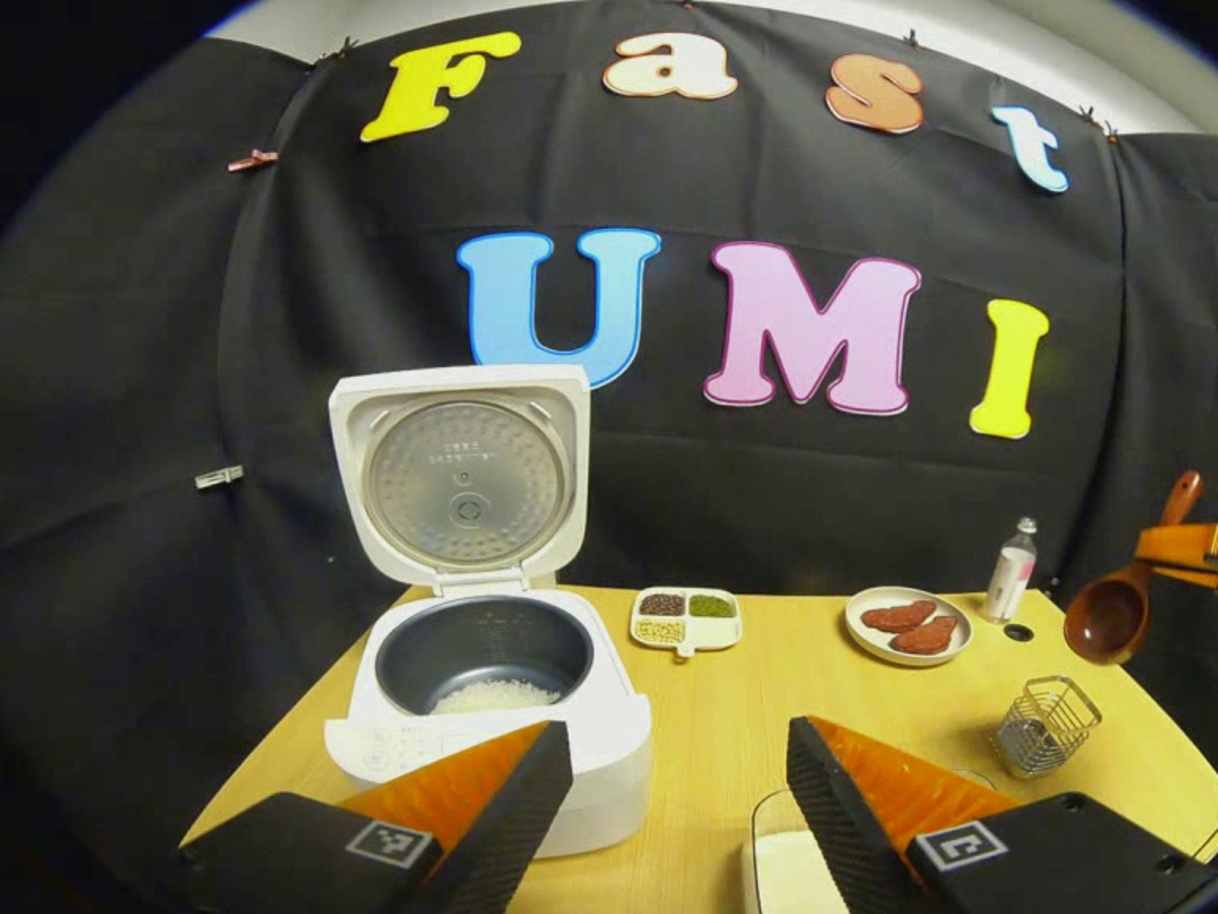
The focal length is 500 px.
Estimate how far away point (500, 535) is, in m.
0.495
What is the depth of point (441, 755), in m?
0.253
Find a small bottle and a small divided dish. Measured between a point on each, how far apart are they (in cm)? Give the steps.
Small bottle: pixel (1018, 553), depth: about 67.6 cm
Small divided dish: pixel (675, 627), depth: about 69.5 cm
Gap across the image: about 56.7 cm
Depth gap = 69.5 - 67.6 = 1.9 cm
Distance = sqrt(gap across the image^2 + depth gap^2) = sqrt(56.7^2 + 1.9^2) = 56.7 cm
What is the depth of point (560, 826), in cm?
28.0
